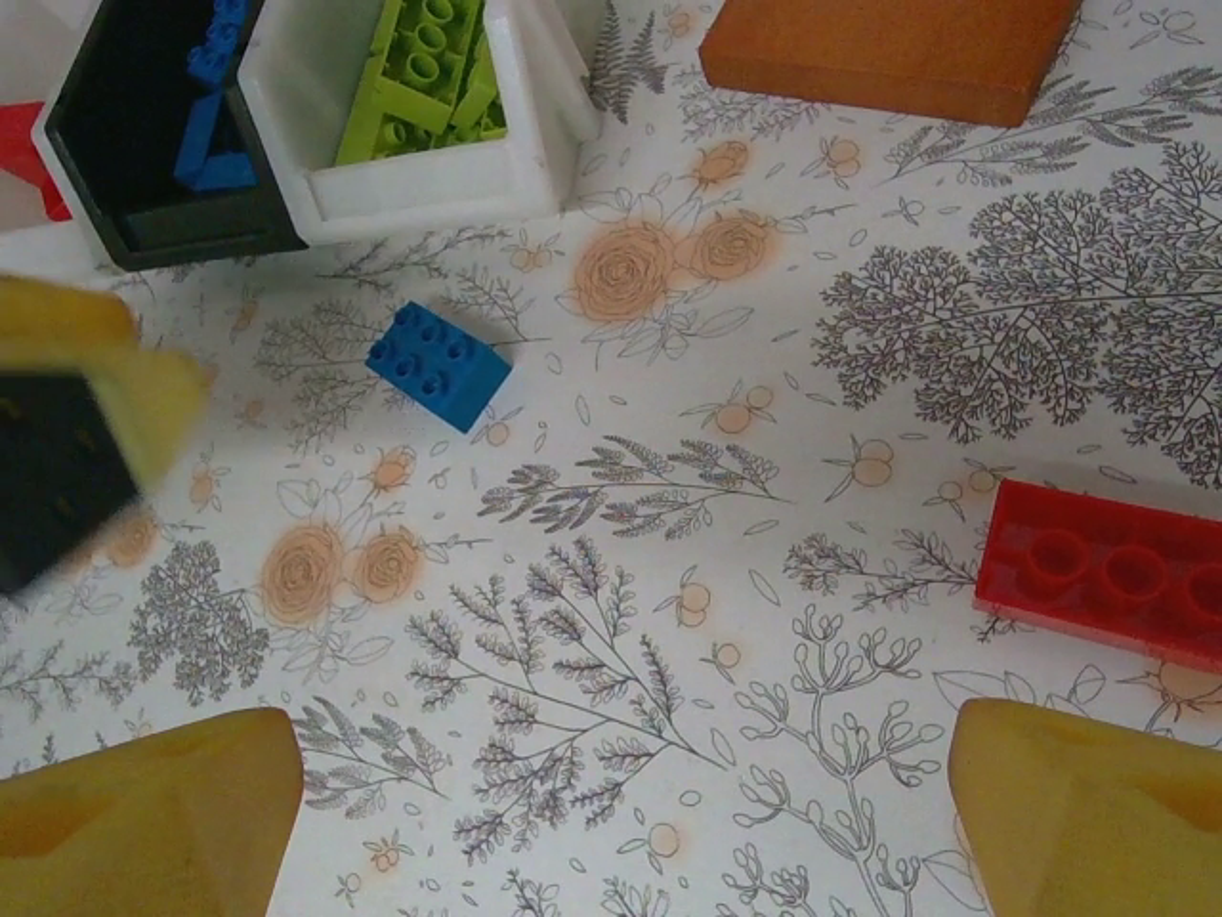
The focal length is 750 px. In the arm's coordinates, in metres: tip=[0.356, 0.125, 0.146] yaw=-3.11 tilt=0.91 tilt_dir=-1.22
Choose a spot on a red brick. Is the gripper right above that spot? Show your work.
Red brick: at (1108, 570)
Spot straight below the gripper: (800, 761)
Offset right in the picture ~ 0.081 m
Offset up in the picture ~ 0.038 m
Picture right, in the arm's axes = (cos(yaw), sin(yaw)) = (cos(-3.11), sin(-3.11)) = (-1.000, -0.032)
Picture up, in the arm's axes = (-sin(yaw), cos(yaw)) = (0.032, -1.000)
Move = offset right * picture right + offset up * picture up = 0.081 * (-1.000, -0.032) + 0.038 * (0.032, -1.000) = (-0.080, -0.041) m
Goal = tip + move = (0.356, 0.125) + (-0.080, -0.041) = (0.276, 0.084) m
Distance to move = sqrt((-0.080)**2 + (-0.041)**2) = 0.090 m
Lined up (within 0.02 m)? 0.090 >= 0.02, so no
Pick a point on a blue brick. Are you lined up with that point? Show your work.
Blue brick: at (442, 365)
Spot straight below the gripper: (800, 761)
Offset right in the picture ~ -0.113 m
Offset up in the picture ~ 0.139 m
Picture right, in the arm's axes = (cos(yaw), sin(yaw)) = (cos(-3.11), sin(-3.11)) = (-1.000, -0.032)
Picture up, in the arm's axes = (-sin(yaw), cos(yaw)) = (0.032, -1.000)
Move = offset right * picture right + offset up * picture up = -0.113 * (-1.000, -0.032) + 0.139 * (0.032, -1.000) = (0.117, -0.135) m
Goal = tip + move = (0.356, 0.125) + (0.117, -0.135) = (0.473, -0.010) m
Distance to move = sqrt(0.117**2 + (-0.135)**2) = 0.179 m
Lined up (within 0.02 m)? 0.179 >= 0.02, so no
